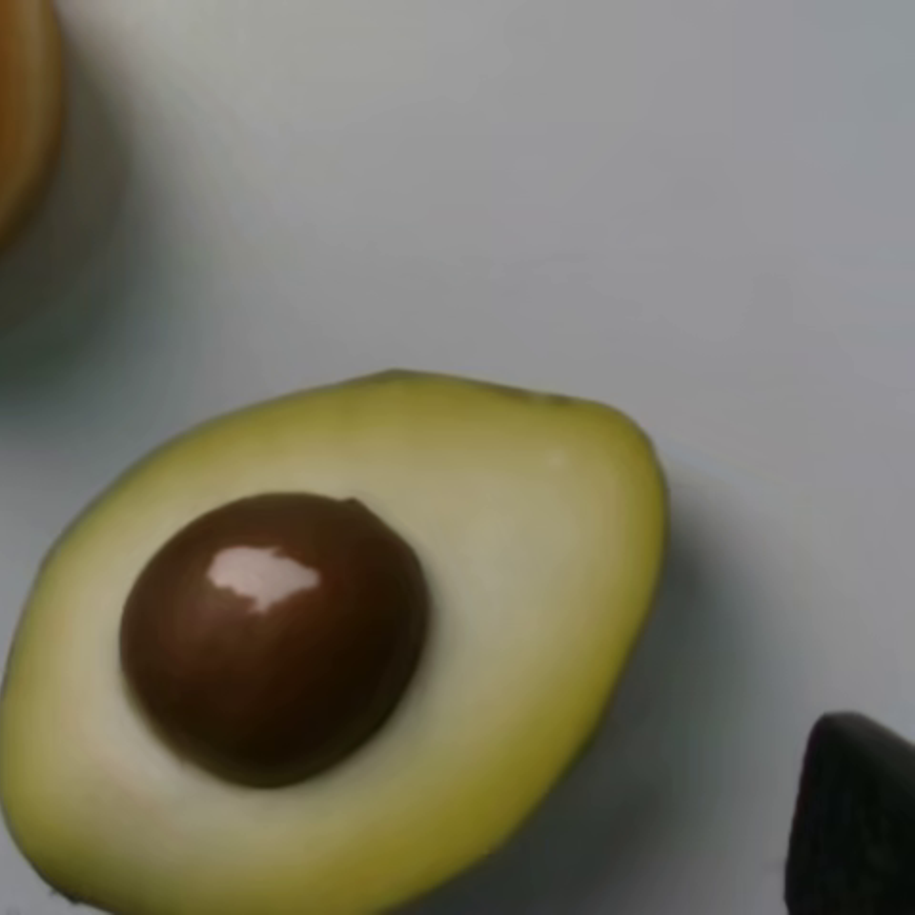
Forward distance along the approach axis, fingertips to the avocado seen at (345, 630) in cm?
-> 1.9 centimeters
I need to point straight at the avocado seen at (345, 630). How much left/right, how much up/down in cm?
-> right: 0.2 centimeters, up: 0.3 centimeters
